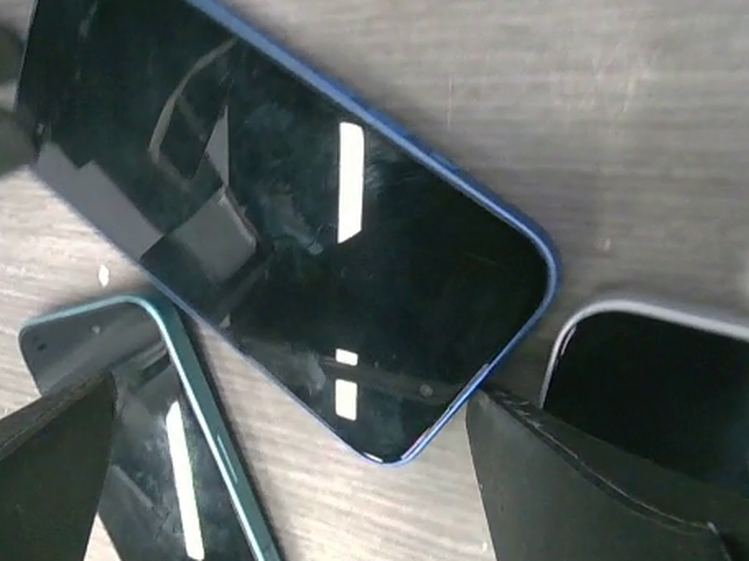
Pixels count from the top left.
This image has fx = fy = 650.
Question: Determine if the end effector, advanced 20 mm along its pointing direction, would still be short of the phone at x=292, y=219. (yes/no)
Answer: Yes.

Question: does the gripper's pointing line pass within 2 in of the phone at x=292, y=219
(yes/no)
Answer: Yes.

